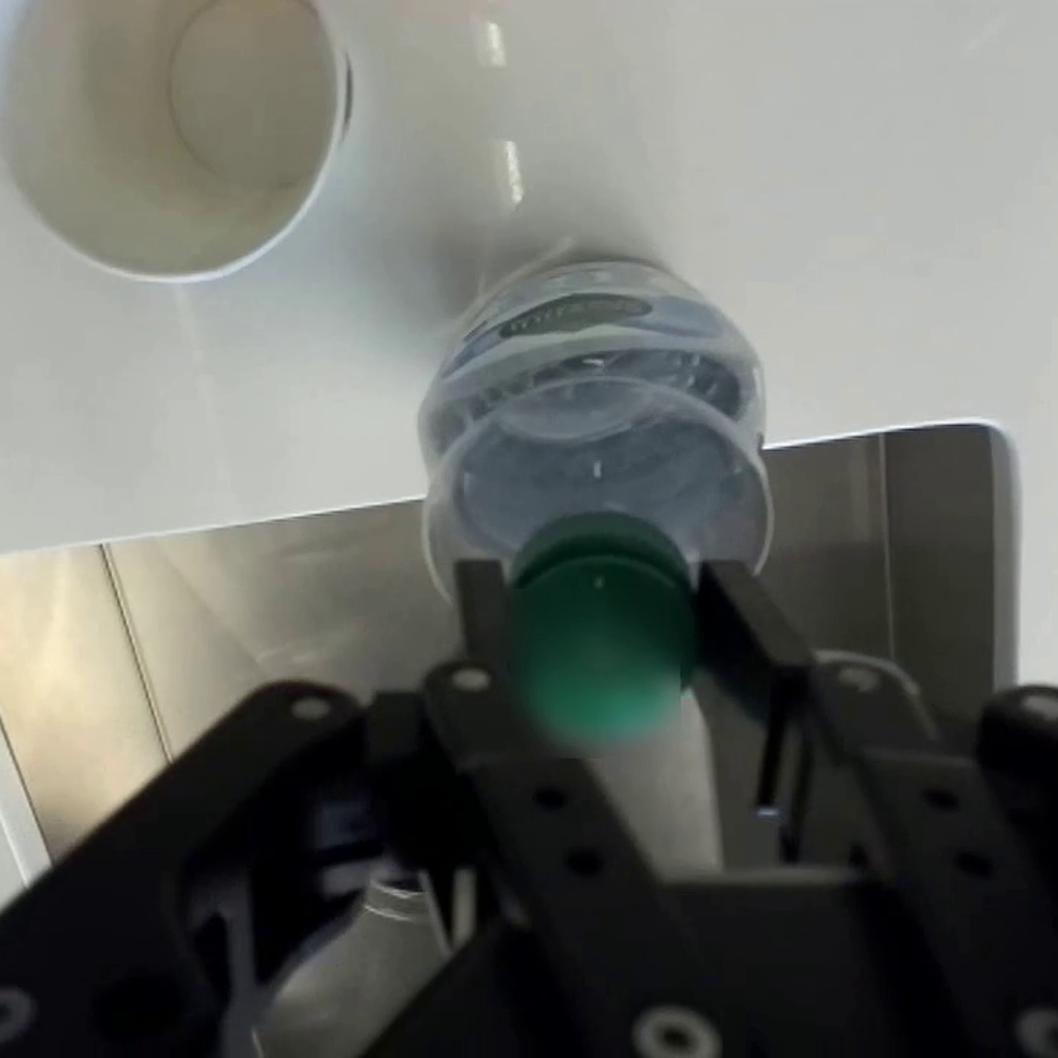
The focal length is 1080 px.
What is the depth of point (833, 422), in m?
0.372
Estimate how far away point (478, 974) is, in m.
0.085
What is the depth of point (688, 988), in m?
0.073
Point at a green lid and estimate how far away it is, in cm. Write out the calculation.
Location: (607, 634)
Opposite edges: (588, 515), (614, 738)
Apparent span = sqrt((614 - 588)^2 + (738 - 515)^2) = 225 px
Real span ≈ 3.5 cm
Depth = focal length * real span / apparent span = 1080 * 3.5 / 225 = 16.8 cm
